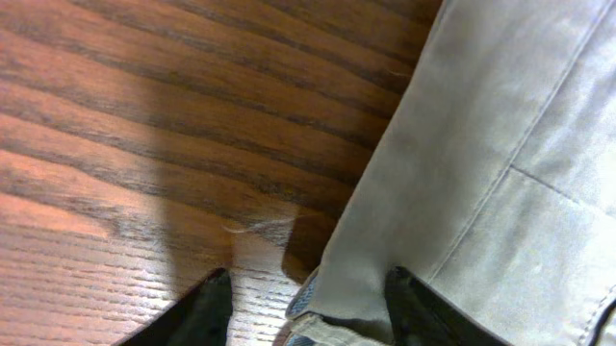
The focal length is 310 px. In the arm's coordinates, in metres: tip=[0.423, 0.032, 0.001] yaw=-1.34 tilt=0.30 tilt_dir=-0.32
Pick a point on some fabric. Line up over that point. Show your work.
Fabric: pixel (482, 206)
Where the gripper would land: (305, 276)
Gap right in the image: about 0.059 m
Gap up in the image: about 0.022 m
Image right, in the arm's axes = (cos(yaw), sin(yaw)) = (cos(-1.34), sin(-1.34)) = (0.229, -0.973)
Image up, in the arm's axes = (-sin(yaw), cos(yaw)) = (0.973, 0.229)
Move = gap right * image right + gap up * image up = 0.059 * (0.229, -0.973) + 0.022 * (0.973, 0.229) = (0.035, -0.052) m
New position = tip + move = (0.423, 0.032) + (0.035, -0.052) = (0.458, -0.020) m
Length of the move = sqrt(0.035^2 + (-0.052)^2) = 0.063 m
Lined up to begin with (within 0.02 m)? 0.063 >= 0.02, so no
